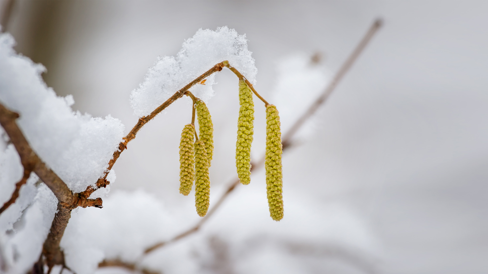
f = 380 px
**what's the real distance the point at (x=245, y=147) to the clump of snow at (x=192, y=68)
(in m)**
about 0.028 m

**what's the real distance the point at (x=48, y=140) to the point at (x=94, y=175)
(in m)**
about 0.017 m

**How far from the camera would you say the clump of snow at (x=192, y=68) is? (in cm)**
about 10.9 cm

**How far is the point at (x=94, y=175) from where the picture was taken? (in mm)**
about 104 mm

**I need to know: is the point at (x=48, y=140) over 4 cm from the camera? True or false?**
true

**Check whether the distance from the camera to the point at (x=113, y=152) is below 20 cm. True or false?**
true

